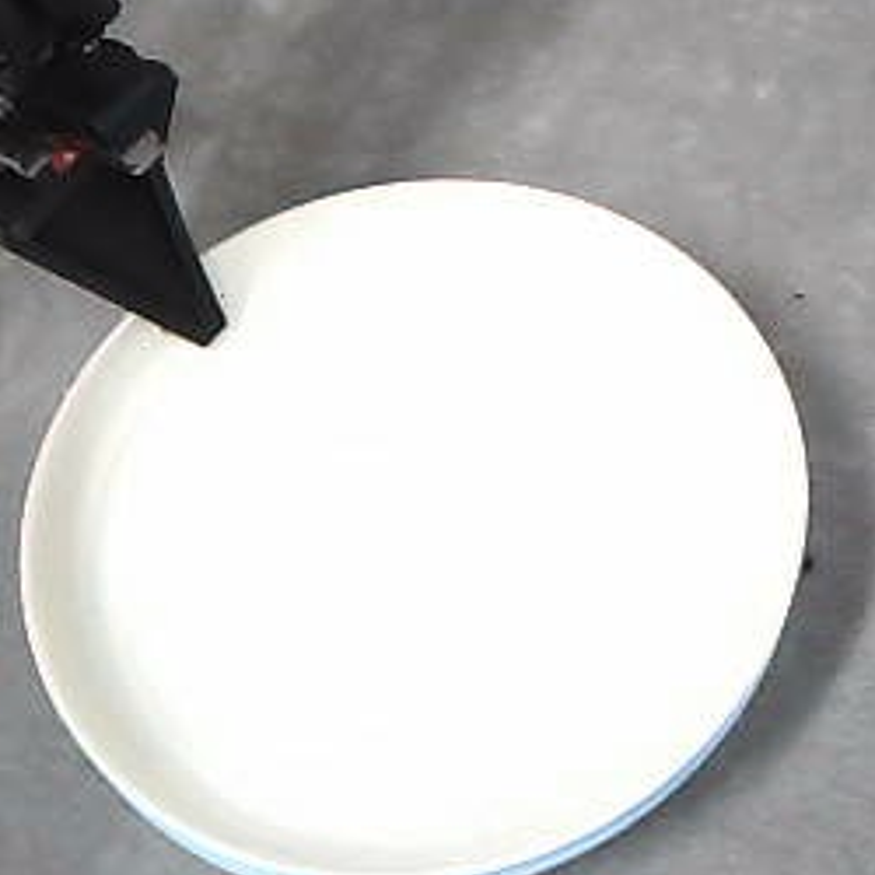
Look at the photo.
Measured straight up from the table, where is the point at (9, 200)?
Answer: It's 8.8 cm up.
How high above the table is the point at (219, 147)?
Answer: Its height is 0.0 cm.
